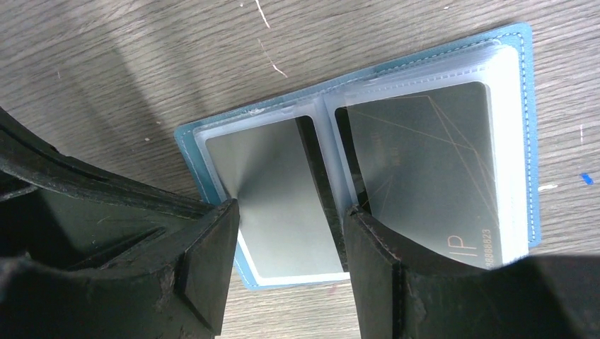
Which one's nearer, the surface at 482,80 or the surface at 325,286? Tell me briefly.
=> The surface at 482,80, by the look of it.
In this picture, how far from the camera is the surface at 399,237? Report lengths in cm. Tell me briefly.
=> The depth is 9.8 cm.
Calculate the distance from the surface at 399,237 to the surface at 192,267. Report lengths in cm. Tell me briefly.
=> approx 6.4 cm
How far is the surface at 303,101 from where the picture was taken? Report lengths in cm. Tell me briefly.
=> I'd estimate 13.1 cm.
